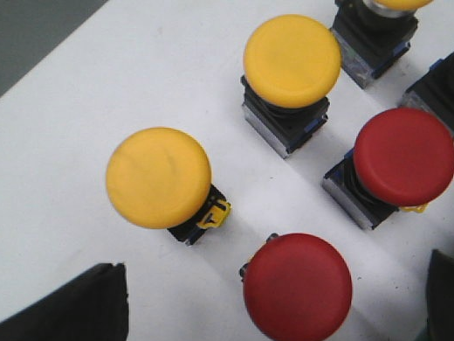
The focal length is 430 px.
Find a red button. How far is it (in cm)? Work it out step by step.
Location: (298, 280)
Endpoints: (244, 289), (351, 289)
Apparent size = 351 - 244 = 107 px
Actual size ~ 3.7 cm
Distance from the camera = focal length * actual size / apparent size = 430 * 3.7 / 107 = 14.9 cm
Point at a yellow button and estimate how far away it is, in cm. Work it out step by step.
Location: (292, 52)
Endpoints: (244, 61), (340, 61)
Apparent size = 340 - 244 = 96 px
Actual size ~ 3.7 cm
Distance from the camera = focal length * actual size / apparent size = 430 * 3.7 / 96 = 16.6 cm
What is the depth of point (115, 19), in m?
0.248
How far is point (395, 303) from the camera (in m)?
0.221
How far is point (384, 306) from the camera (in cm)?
22.1
